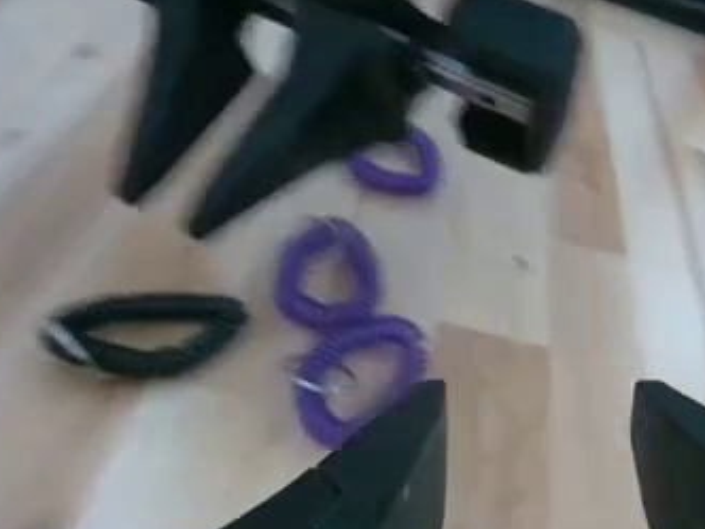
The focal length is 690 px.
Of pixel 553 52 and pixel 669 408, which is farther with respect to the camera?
pixel 553 52

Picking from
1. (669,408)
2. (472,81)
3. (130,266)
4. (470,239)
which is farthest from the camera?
(470,239)

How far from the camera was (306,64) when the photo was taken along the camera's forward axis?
0.681 ft

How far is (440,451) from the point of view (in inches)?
3.55

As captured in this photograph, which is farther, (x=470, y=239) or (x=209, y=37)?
(x=470, y=239)

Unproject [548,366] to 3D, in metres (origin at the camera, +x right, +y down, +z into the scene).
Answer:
(0.077, 0.040, 0.259)

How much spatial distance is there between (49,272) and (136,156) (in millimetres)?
63

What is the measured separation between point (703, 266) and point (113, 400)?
0.27 metres

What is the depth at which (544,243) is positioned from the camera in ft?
1.04

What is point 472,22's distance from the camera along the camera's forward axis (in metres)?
0.19

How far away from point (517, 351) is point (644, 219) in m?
0.14

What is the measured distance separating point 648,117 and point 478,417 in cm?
29.7

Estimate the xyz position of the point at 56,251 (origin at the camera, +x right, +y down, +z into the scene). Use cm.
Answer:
(-10.2, -0.4, 26.5)

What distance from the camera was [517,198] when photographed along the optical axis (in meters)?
0.34

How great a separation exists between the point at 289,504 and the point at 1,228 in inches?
9.24

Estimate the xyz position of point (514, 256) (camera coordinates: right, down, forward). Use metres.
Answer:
(0.074, -0.004, 0.307)

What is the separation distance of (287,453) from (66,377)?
0.233 ft

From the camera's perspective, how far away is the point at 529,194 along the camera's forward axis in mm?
346

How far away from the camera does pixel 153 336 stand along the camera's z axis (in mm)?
243

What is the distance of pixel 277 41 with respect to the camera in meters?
0.40

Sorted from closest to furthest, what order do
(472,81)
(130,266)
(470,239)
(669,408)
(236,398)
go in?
1. (669,408)
2. (472,81)
3. (236,398)
4. (130,266)
5. (470,239)

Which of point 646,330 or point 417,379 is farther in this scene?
point 646,330

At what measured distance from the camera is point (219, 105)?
0.807 feet
